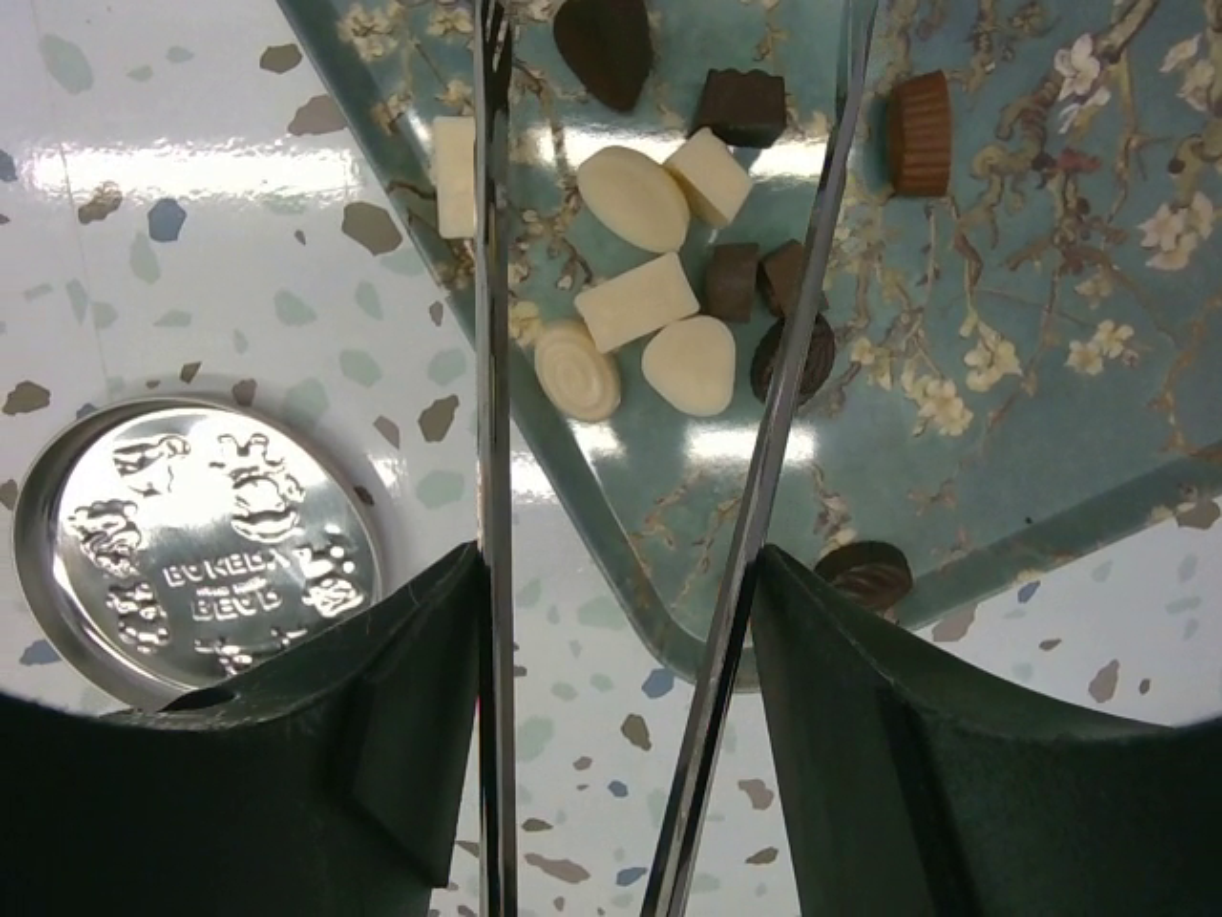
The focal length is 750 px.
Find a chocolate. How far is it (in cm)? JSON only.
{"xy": [739, 106], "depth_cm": 21.9}
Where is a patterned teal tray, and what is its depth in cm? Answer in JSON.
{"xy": [1016, 409], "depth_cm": 27.6}
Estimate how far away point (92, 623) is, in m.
0.301
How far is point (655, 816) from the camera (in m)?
0.336
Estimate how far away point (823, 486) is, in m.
0.284
